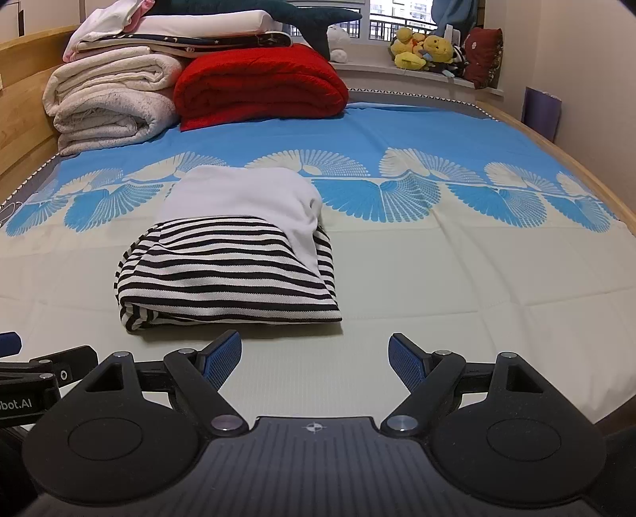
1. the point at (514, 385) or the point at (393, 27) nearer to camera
The point at (514, 385)
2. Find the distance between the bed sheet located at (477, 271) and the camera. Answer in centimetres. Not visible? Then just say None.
38.2 centimeters
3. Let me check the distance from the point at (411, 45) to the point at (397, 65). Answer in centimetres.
20.4 centimeters
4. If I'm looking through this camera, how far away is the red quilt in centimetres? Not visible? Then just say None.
78.2 centimeters
